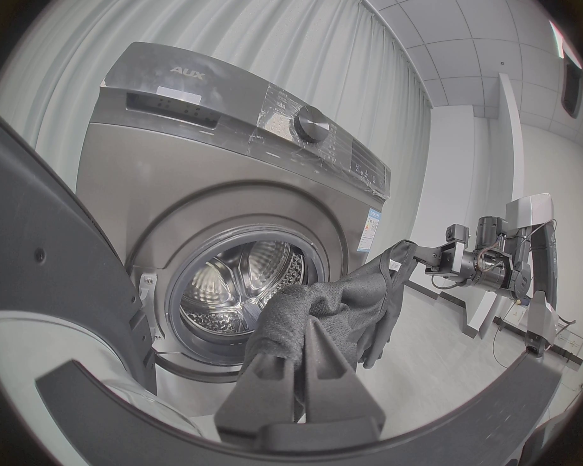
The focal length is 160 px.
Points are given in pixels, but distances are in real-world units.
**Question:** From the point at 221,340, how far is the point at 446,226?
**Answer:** 2613 millimetres

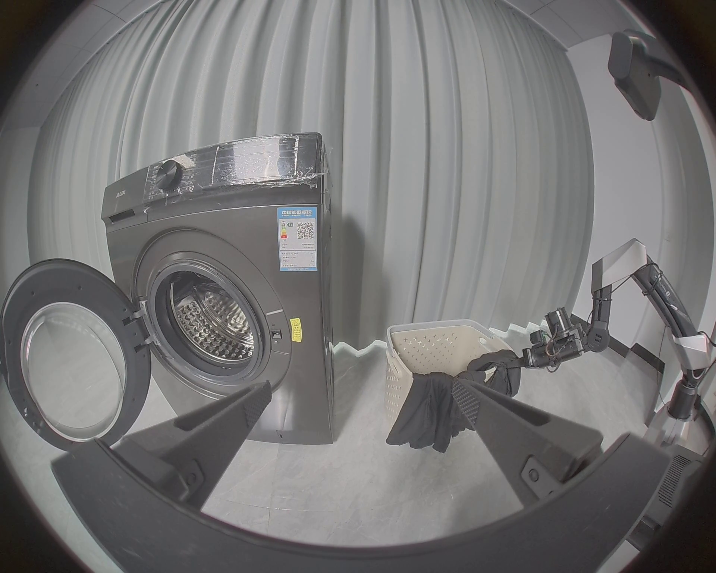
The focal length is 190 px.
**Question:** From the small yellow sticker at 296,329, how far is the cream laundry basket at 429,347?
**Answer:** 541 millimetres

